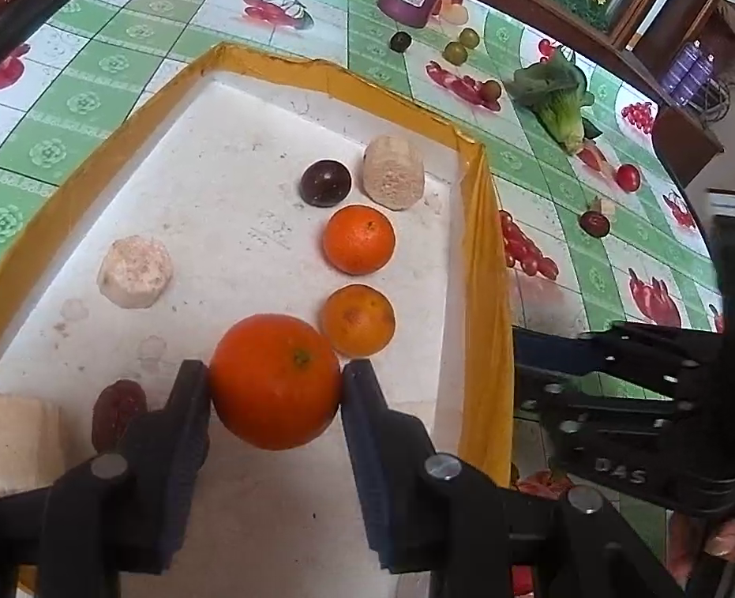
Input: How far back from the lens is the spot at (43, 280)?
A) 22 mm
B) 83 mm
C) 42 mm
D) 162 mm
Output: D
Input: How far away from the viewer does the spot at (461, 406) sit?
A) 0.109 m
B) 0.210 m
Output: B
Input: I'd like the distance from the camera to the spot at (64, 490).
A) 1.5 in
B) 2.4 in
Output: B
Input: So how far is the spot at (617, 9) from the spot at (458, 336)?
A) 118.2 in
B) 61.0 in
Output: B
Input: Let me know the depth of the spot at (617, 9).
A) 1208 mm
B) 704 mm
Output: A
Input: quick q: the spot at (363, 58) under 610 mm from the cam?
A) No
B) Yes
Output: B
